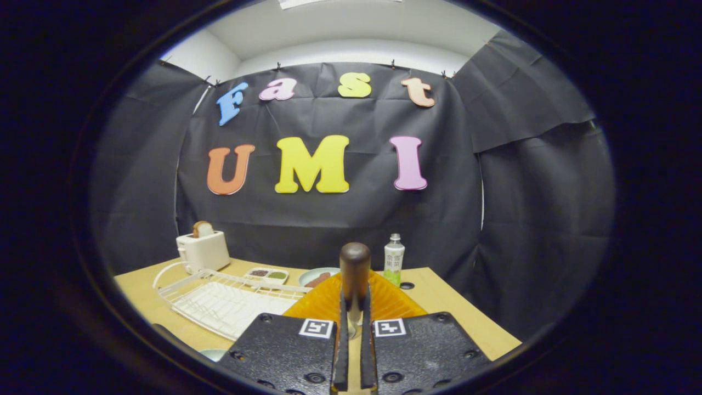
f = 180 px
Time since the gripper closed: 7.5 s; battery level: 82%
Q: Would you say the spot at pixel <461, 168> is behind the green-labelled bottle seen at <394, 260>, depth-wise, from the camera's view?
A: yep
Q: Does the spot at pixel <305, 173> appear deeper in the image than the small divided dish seen at <267, 274>?
A: yep
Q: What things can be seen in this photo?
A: There is a white toaster with bread in it, a white wire rack, a divided dish, a plate, a bottle, a gripper holding something with a dark rounded handle, and colourful letters on a black backdrop.
Q: Please tell me the depth of the spot at pixel <434, 112> as seen from the camera.
A: Roughly 78.7 cm from the viewpoint.
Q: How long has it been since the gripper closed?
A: 7.5 s
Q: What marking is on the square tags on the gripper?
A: A black and white blocky pattern.
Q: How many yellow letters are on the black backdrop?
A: There are two yellow letters.
